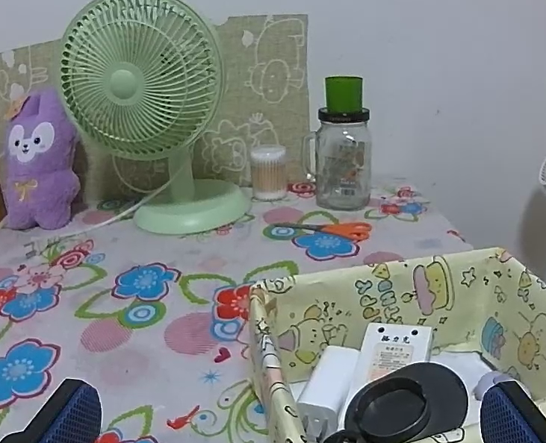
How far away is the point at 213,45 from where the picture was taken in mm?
488

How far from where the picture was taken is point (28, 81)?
0.672 meters

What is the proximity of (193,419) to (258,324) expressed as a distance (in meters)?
0.112

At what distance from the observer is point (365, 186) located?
642 millimetres

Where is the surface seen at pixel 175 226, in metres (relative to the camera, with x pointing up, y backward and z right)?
(-0.006, -0.611, -0.132)

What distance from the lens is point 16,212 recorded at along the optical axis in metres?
0.646

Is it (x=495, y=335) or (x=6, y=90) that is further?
(x=6, y=90)

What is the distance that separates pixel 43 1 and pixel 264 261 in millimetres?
559

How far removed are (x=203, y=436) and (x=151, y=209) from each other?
0.399 metres

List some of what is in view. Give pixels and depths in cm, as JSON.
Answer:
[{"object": "green lid", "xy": [344, 95], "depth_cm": 59.7}, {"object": "green fan", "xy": [143, 101], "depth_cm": 50.0}, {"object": "white labelled box", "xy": [395, 345], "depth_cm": 27.6}, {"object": "cotton-swab jar", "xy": [268, 174], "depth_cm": 69.0}, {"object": "purple plush", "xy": [38, 165], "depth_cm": 62.9}, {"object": "black round lid", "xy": [405, 403], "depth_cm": 23.8}]

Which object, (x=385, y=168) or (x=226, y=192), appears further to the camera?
(x=385, y=168)

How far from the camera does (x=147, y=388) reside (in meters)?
0.339

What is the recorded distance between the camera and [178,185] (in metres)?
0.646

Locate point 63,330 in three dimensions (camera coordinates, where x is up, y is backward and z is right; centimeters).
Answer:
(-10.5, -41.4, -20.9)

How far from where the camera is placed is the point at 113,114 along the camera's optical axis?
0.512 metres

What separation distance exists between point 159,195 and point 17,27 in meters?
0.390

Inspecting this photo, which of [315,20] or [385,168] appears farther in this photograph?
[385,168]

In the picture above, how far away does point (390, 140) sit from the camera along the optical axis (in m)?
0.765
